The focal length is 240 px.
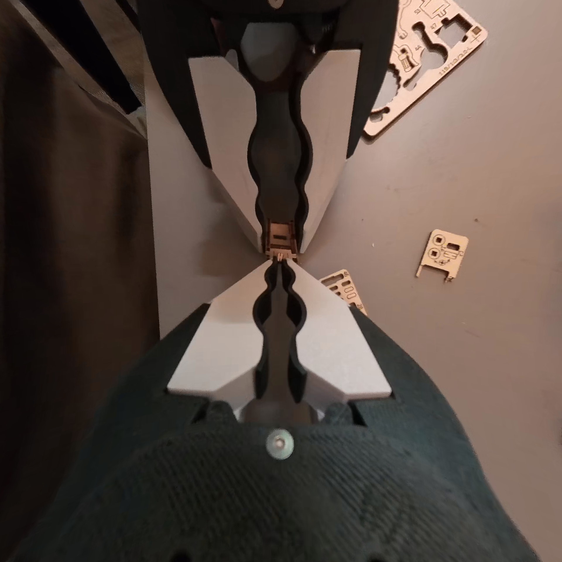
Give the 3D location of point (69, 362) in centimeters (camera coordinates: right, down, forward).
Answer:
(-14.0, 5.4, 15.6)

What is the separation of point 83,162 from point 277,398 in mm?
225

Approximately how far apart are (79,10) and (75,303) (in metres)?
0.33

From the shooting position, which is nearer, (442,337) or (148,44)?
(148,44)

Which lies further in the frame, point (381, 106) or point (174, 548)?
point (381, 106)

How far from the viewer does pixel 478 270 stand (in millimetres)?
150

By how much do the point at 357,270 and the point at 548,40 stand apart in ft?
0.58

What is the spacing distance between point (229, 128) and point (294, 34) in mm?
50

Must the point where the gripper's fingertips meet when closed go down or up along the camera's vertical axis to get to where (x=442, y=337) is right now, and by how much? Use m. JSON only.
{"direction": "down", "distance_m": 0.051}

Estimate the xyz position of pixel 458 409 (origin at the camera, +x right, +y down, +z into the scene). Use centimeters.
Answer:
(11.4, 8.2, 15.1)

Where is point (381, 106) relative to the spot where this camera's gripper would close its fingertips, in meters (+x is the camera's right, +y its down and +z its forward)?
(0.066, -0.101, 0.003)

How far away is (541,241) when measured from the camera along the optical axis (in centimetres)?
14.4

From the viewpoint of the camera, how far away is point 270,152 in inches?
6.75

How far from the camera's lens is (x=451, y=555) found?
0.04m

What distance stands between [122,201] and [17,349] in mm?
117

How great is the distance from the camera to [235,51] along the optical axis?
11.0 cm

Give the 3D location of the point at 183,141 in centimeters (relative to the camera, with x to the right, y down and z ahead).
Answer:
(-7.6, -10.8, 18.3)

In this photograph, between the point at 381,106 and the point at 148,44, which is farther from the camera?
the point at 381,106

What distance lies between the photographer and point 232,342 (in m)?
0.08

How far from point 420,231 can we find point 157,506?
0.18 metres

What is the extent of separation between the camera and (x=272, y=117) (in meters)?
0.17

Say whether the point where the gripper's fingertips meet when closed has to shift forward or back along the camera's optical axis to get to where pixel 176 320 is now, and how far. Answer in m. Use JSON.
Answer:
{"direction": "forward", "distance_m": 0.031}

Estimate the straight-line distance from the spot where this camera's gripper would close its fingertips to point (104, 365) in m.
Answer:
0.15

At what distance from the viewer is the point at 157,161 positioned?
186mm

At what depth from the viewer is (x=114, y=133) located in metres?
0.19

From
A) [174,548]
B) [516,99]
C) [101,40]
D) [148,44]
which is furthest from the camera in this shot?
[101,40]

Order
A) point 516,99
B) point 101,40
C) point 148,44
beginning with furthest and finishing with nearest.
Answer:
point 101,40 > point 516,99 > point 148,44
